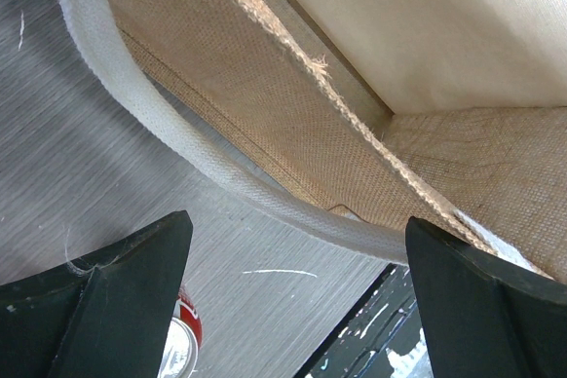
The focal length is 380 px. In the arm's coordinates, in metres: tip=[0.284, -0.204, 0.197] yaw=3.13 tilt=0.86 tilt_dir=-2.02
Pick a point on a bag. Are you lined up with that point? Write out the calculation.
Bag: at (529, 171)
Going straight down, the gripper lands at: (199, 172)
Gap right in the image ≈ 0.159 m
Gap up in the image ≈ 0.012 m
Image right, in the arm's axes = (cos(yaw), sin(yaw)) = (cos(3.13), sin(3.13)) = (-1.000, 0.012)
Image up, in the arm's axes = (-sin(yaw), cos(yaw)) = (-0.012, -1.000)
Move = gap right × image right + gap up × image up = 0.159 × (-1.000, 0.012) + 0.012 × (-0.012, -1.000) = (-0.159, -0.010) m
Target = tip + move = (0.284, -0.204) + (-0.159, -0.010) = (0.125, -0.214) m
Distance to move = √((-0.159)² + (-0.010)²) = 0.159 m
Lined up (within 0.02 m)? 0.159 ≥ 0.02, so no
